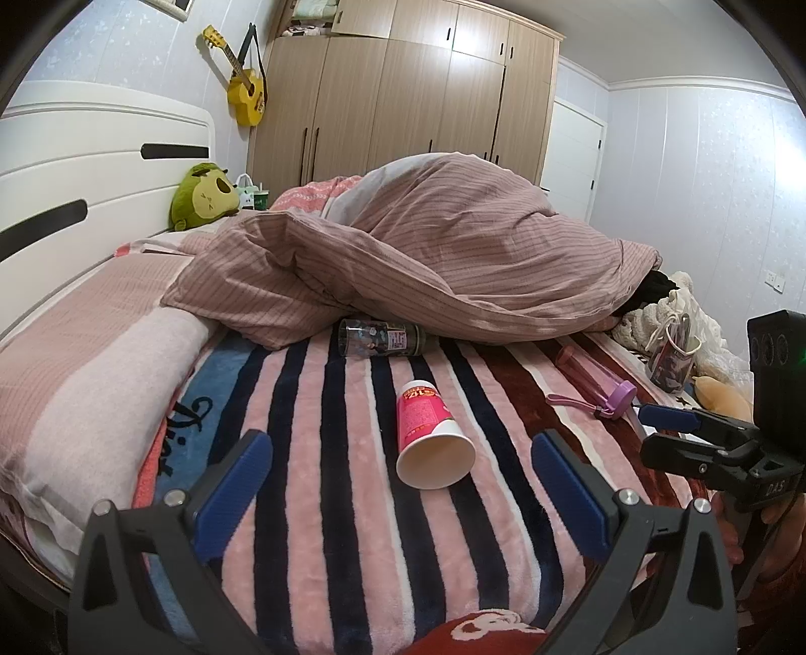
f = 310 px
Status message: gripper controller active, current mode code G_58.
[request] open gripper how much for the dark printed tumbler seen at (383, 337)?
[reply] Approximately 5.8 centimeters.
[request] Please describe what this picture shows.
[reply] The picture shows a bedroom seen from behind gripper jaws, with a bed holding a rumpled duvet, a striped blanket and several drinking vessels, and a wooden wardrobe in the background.
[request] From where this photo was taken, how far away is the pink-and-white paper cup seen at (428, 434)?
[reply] Approximately 28.6 centimeters.
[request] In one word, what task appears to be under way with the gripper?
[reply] Grasping
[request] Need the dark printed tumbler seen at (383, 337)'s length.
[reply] Approximately 15.4 centimeters.
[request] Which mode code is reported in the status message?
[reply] The reported mode code is G_58.
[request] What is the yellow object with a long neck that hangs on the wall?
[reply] It is a small yellow guitar or ukulele.
